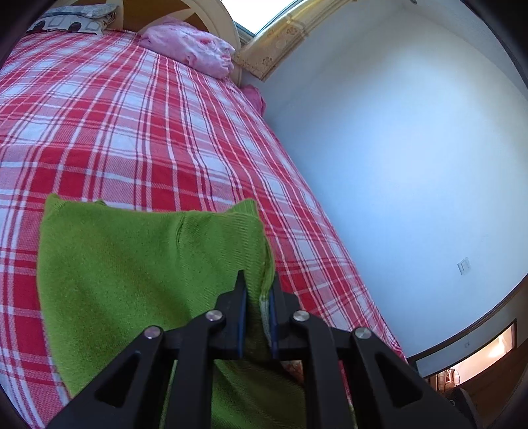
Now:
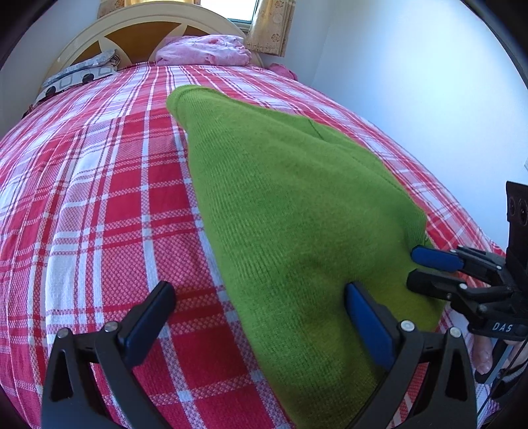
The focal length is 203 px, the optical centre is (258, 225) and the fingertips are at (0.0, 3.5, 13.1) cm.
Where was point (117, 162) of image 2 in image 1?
[16, 250]
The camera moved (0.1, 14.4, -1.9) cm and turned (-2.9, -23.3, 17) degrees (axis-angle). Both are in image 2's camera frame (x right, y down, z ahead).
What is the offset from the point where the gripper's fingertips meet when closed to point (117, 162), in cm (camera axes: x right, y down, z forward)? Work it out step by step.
In image 1: (16, 250)
Lens distortion: too large to triangulate
Estimated depth ≈ 17.6 cm
Right of the camera ≈ -15.5 cm
Down from the camera ≈ -7.0 cm
From the fingertips = (right, down, depth) − fingertips = (-15.5, -7.0, 17.6) − (0.0, 3.5, 13.1) = (-15.5, -10.5, 4.5) cm
Between the fingers? no
